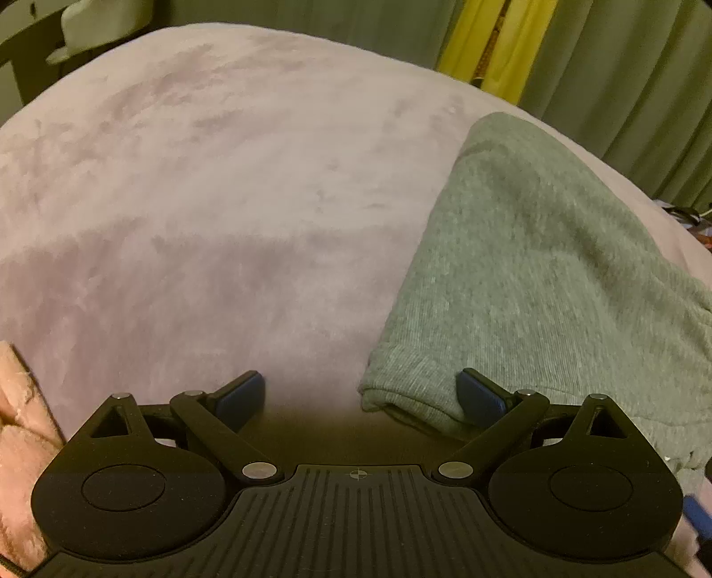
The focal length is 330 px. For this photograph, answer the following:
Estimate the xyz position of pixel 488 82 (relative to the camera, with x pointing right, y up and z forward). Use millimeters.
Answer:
(435, 713, 877)

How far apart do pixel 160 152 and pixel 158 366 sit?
7.05 inches

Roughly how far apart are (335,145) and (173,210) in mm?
140

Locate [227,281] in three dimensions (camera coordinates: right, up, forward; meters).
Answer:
(-0.074, 0.008, 0.176)

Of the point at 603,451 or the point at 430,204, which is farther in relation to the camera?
the point at 430,204

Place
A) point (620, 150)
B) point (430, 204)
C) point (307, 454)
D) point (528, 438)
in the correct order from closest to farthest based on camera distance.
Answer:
point (528, 438) < point (307, 454) < point (430, 204) < point (620, 150)

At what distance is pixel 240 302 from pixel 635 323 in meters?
0.28

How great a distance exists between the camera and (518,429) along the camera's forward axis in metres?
0.08

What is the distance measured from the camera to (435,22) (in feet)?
2.57

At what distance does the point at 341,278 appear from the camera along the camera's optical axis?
19.3 centimetres

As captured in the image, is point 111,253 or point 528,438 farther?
point 111,253

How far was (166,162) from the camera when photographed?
212 mm

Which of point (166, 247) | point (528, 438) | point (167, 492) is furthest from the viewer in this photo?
point (166, 247)

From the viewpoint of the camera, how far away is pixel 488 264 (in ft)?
0.62

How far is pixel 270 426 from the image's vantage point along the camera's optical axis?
0.15 m

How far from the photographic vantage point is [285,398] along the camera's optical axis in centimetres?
15.5

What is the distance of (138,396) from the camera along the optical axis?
0.13 m

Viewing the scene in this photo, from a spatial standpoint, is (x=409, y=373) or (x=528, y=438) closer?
(x=528, y=438)

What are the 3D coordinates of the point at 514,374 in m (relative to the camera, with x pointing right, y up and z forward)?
(0.077, -0.038, 0.148)

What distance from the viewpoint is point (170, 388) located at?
0.456 feet

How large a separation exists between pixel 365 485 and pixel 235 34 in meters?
0.56

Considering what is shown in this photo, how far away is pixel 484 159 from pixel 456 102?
0.19 m

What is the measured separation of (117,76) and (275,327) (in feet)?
1.37
